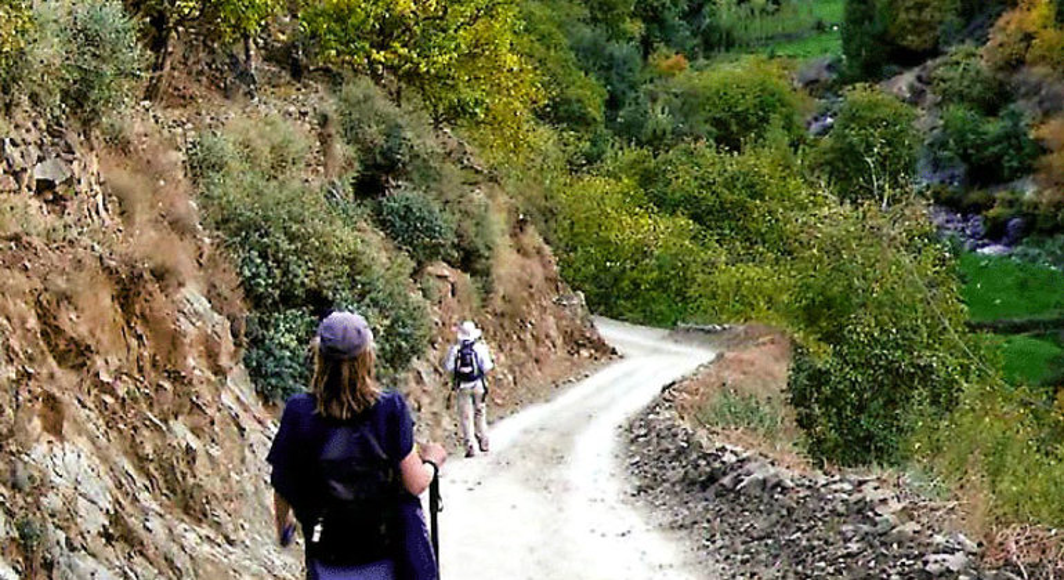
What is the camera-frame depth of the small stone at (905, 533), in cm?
1014.8
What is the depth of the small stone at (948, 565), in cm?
934.4
